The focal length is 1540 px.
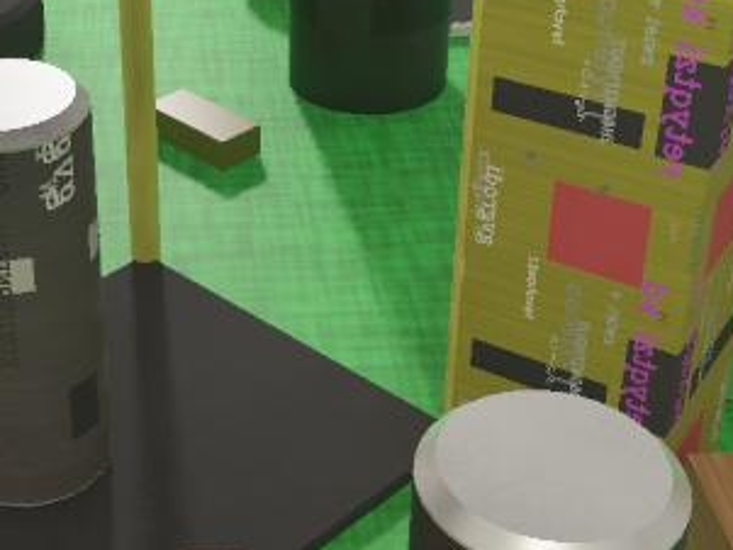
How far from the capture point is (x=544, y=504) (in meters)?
0.302

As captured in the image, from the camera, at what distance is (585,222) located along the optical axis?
1.406 feet

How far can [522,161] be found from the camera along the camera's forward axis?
42.9 centimetres

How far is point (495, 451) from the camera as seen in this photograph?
31.4 centimetres

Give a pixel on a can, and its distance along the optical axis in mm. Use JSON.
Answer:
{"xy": [13, 276], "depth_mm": 425}

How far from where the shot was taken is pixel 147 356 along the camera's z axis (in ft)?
1.789

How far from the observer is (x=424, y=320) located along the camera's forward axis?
58.2cm

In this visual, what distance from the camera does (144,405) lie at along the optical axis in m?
0.523

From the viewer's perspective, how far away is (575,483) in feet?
1.009
